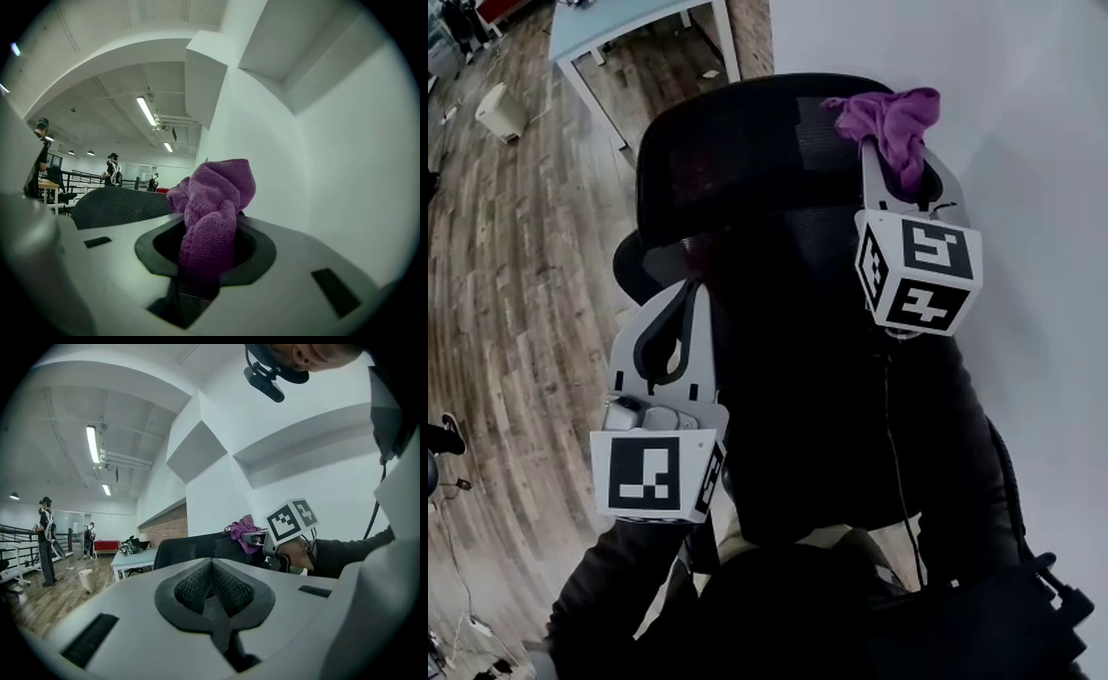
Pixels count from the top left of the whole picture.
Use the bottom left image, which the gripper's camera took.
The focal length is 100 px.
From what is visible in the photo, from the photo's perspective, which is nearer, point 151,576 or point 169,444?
point 151,576

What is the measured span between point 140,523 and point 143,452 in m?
2.139

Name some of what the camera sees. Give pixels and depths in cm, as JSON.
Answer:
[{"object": "cloth", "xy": [246, 523], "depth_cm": 29.6}]

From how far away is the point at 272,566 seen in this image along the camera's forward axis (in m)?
0.194

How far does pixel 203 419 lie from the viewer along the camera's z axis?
0.368 meters

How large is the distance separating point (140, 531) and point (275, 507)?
4673 mm

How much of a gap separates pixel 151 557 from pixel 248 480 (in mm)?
1615

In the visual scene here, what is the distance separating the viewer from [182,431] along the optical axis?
1.620 ft

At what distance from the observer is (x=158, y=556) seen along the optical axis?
0.173 meters

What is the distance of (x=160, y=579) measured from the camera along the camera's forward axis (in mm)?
64

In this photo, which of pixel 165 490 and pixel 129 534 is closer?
pixel 165 490

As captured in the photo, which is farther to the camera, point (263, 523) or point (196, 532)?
point (196, 532)

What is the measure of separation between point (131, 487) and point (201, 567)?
4604 millimetres

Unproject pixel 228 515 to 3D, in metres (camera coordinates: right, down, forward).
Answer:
(0.082, 0.021, 0.430)

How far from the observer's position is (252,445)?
1.279 feet

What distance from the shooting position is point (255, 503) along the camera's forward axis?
1.706ft

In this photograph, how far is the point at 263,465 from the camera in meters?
0.497

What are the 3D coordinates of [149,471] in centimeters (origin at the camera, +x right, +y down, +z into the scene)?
(-163.8, -105.6, 231.5)
